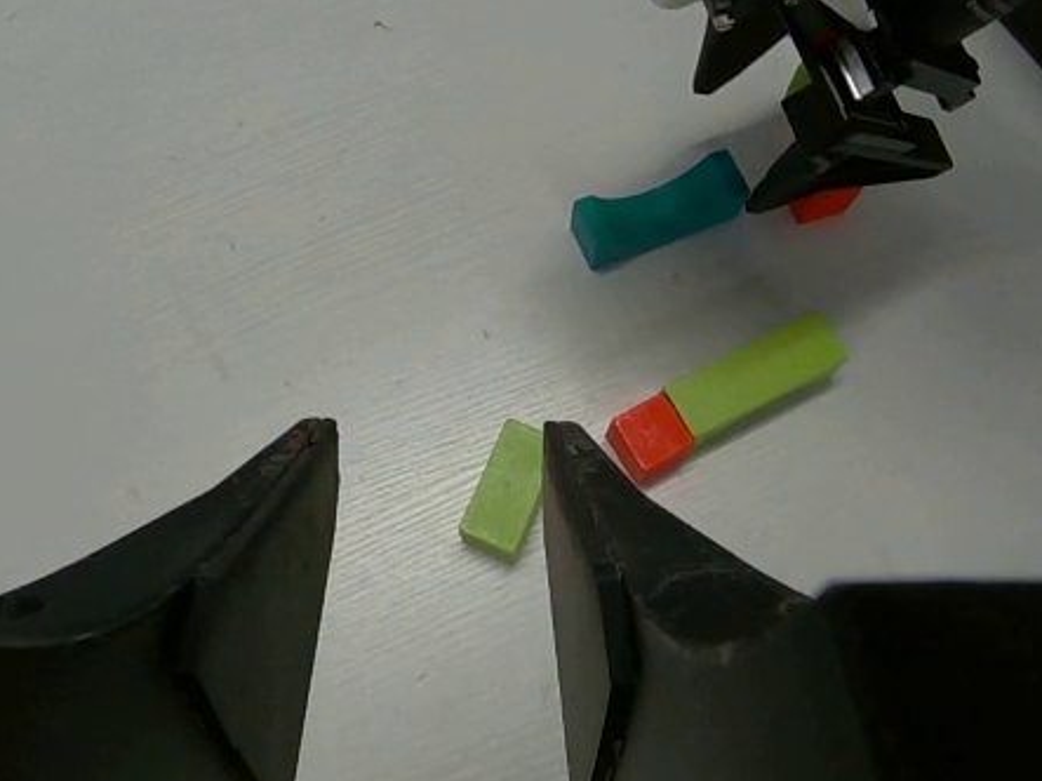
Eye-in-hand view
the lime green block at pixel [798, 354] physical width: 2.5 centimetres
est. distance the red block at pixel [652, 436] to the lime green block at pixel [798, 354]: 7.1 centimetres
